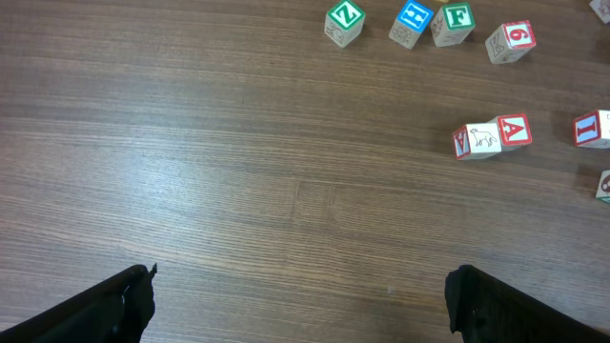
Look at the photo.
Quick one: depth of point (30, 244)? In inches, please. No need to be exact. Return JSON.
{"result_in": 12}
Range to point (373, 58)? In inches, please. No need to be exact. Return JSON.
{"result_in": 13}
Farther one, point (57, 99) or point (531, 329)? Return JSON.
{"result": "point (57, 99)"}
